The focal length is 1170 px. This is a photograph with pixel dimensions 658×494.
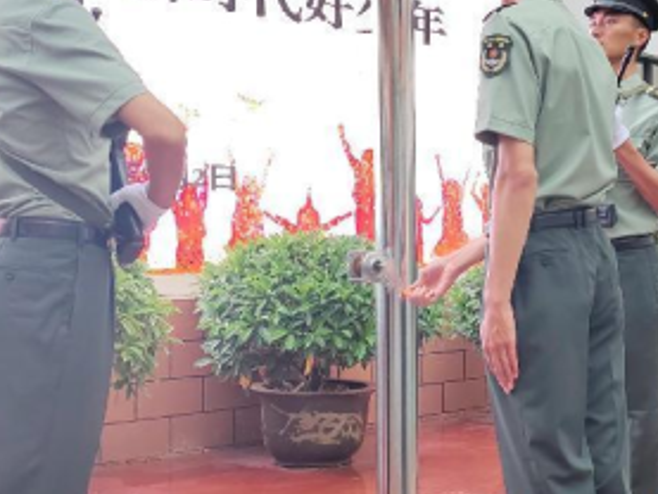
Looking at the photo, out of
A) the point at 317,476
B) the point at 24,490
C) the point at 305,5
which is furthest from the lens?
the point at 305,5

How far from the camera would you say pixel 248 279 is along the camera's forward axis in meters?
5.06

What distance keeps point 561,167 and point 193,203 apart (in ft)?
11.3

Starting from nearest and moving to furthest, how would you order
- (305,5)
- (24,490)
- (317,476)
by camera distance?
(24,490) → (317,476) → (305,5)

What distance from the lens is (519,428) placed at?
2.25 metres

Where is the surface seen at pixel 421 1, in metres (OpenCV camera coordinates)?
(0.52, -1.37, 6.48)

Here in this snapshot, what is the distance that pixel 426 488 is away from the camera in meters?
4.73

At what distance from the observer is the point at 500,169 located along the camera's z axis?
2247 millimetres

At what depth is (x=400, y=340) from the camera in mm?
2700

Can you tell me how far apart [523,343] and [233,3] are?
3.79 m

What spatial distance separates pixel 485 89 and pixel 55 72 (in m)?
0.79

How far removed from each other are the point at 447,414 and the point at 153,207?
4482 millimetres

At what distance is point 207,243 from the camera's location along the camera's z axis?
561 centimetres

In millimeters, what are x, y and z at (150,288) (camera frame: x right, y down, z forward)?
(-673, 159, 4647)

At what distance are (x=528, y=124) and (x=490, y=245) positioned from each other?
0.25 meters

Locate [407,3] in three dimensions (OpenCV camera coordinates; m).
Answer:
(0.18, -0.57, 2.72)

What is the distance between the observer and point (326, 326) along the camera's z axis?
4943 millimetres

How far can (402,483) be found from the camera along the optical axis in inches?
106

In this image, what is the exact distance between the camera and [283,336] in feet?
16.2

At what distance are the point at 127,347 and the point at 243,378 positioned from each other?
900mm

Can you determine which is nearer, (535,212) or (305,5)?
(535,212)

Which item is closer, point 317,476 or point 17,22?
point 17,22
